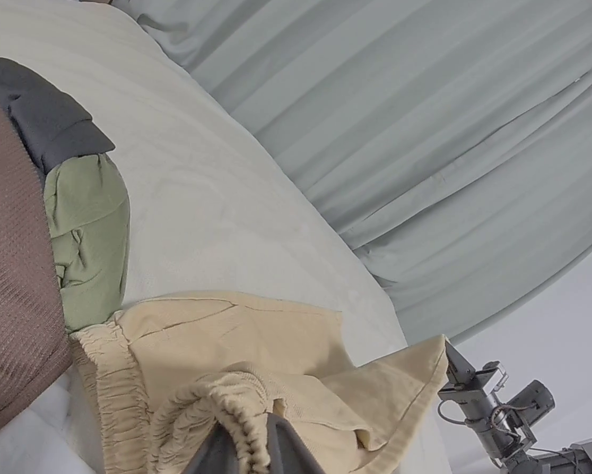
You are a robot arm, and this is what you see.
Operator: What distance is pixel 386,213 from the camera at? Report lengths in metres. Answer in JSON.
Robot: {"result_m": 1.325}
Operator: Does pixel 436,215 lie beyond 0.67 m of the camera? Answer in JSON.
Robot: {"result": true}
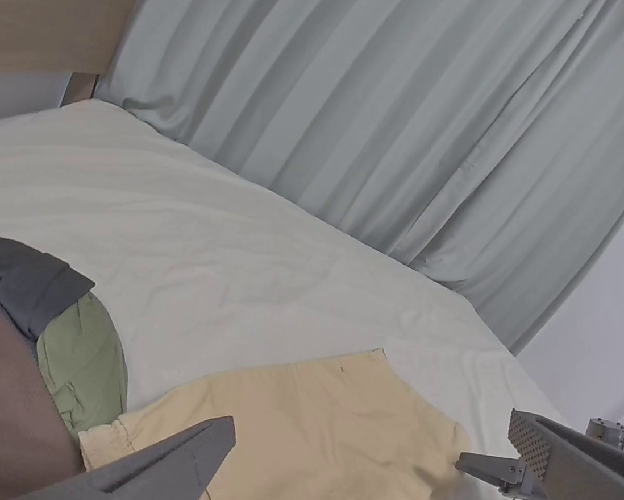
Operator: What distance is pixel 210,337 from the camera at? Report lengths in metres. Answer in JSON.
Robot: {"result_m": 0.371}
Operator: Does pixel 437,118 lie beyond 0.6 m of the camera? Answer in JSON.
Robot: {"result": true}
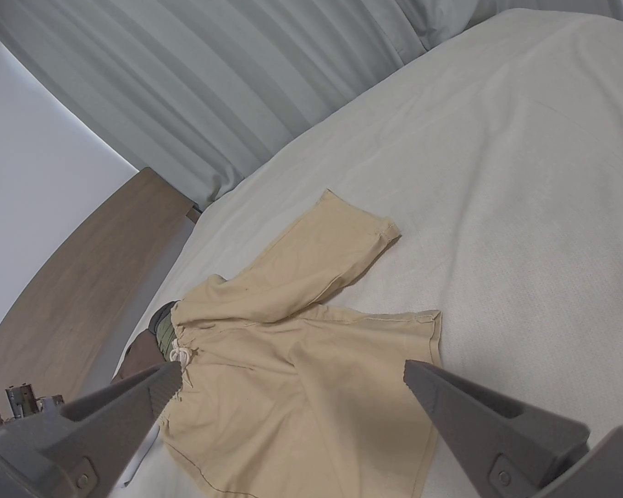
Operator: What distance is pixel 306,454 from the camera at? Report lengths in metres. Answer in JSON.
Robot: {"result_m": 0.180}
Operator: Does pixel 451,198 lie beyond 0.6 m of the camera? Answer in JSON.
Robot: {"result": false}
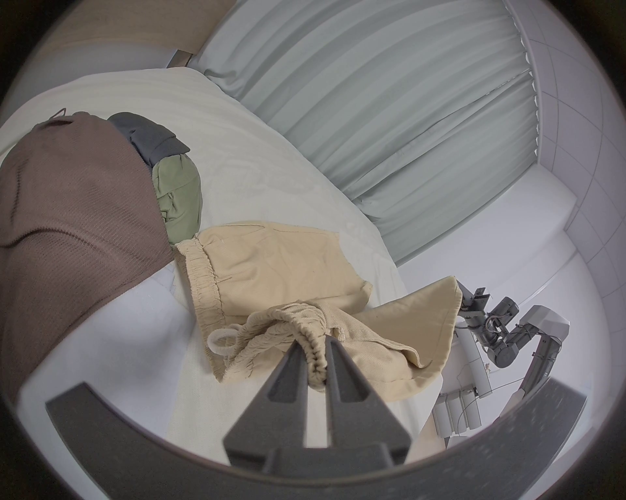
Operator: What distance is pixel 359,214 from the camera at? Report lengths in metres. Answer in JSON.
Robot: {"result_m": 1.279}
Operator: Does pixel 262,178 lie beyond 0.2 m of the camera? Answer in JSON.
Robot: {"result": true}
